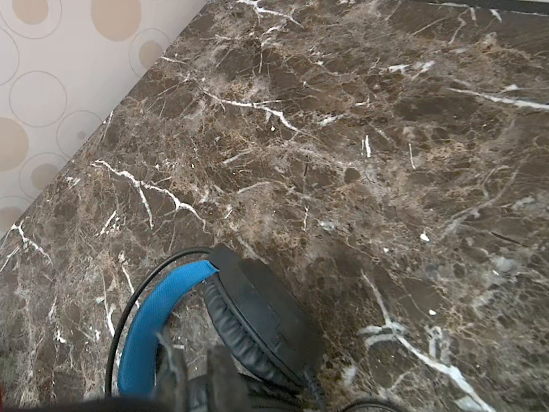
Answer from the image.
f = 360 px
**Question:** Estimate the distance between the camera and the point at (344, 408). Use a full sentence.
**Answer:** In camera coordinates, the point at (344, 408) has a depth of 0.302 m.

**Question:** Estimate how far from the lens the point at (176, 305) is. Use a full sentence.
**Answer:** The point at (176, 305) has a depth from the camera of 0.394 m.

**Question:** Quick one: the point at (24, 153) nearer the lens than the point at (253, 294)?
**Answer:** no

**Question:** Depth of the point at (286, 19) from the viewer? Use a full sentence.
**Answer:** The z-distance from the camera to the point at (286, 19) is 0.545 m.

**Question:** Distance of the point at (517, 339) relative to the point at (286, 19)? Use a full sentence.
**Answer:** Measured point to point, the point at (286, 19) and the point at (517, 339) are 0.458 m apart.

